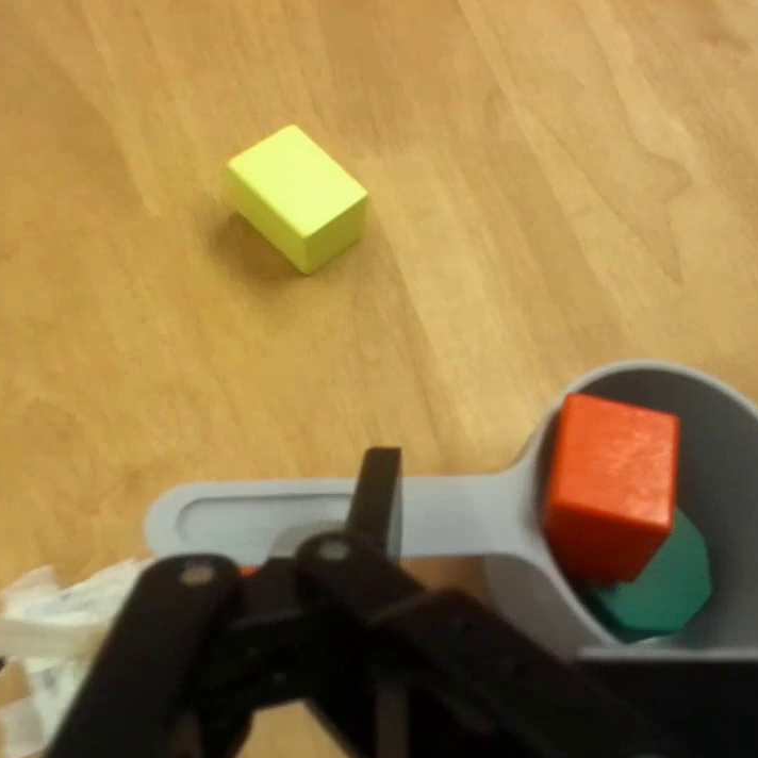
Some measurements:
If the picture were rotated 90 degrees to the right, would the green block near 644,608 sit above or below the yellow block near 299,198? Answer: below
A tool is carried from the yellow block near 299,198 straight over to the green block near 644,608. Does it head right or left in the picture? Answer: right
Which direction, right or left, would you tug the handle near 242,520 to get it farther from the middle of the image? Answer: left
